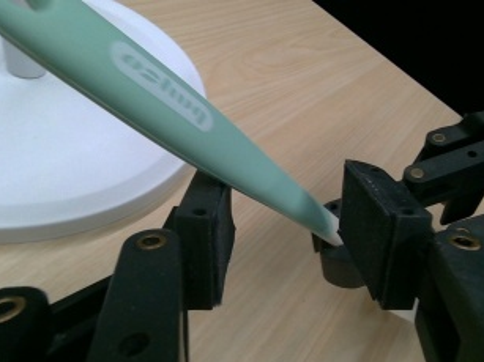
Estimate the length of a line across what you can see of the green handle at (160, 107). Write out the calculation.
Actual size ≈ 1.4 cm
Edge pixels: (143, 133), (180, 78)
Size in the image = √((180 - 143)² + (133 - 78)²) = 66 px
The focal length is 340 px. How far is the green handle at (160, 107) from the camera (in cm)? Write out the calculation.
Depth = focal length · actual size / size in the image = 340 · 1.4 / 66 = 7.2 cm
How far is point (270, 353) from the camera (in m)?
0.162
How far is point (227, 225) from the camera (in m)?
0.093
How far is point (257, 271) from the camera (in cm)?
18.6
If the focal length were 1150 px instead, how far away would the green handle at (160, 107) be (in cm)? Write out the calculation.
Depth = focal length · actual size / size in the image = 1150 · 1.4 / 66 = 24.4 cm
